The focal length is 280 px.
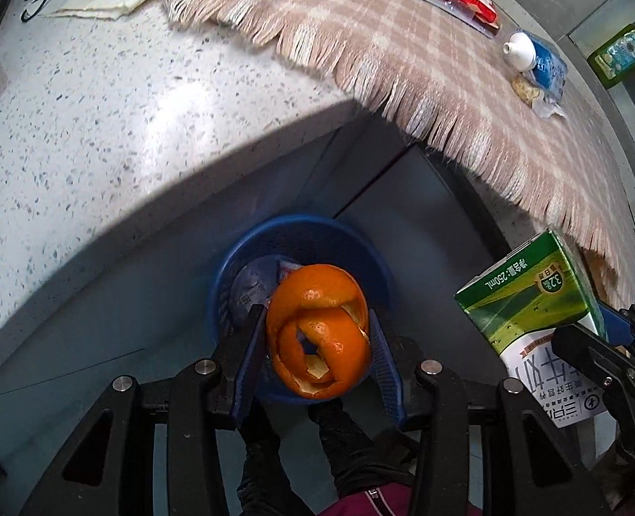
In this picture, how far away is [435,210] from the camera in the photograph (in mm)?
259

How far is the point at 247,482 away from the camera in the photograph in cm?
47.7

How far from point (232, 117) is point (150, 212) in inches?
2.04

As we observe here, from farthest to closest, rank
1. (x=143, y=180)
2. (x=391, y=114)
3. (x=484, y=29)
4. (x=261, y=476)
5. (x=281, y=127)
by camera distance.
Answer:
(x=261, y=476), (x=484, y=29), (x=391, y=114), (x=281, y=127), (x=143, y=180)

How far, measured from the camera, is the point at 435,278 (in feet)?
1.047

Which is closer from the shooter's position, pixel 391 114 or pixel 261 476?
pixel 391 114

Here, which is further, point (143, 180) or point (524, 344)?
point (524, 344)

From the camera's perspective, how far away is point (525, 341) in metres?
0.114

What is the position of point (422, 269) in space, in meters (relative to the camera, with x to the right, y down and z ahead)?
(0.127, 0.015, 0.332)

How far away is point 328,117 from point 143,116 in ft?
0.294

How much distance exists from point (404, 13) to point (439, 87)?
0.328ft

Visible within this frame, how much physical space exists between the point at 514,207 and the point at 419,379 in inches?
6.14

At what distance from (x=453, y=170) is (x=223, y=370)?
22.5 cm

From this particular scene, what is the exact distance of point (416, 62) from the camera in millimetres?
127

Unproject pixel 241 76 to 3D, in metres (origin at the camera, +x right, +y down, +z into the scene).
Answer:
(-0.036, -0.085, 0.111)

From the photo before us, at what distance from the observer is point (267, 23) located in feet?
0.352

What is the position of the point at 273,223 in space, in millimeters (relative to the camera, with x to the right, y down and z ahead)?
(-54, -43, 347)

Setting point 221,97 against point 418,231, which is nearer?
point 221,97

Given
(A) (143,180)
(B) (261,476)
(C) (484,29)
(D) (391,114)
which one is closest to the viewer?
(A) (143,180)

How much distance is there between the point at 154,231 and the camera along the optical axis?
114 mm

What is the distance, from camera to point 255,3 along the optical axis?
4.06 inches

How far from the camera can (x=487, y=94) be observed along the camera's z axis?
0.156 m

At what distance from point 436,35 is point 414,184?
5.71 inches
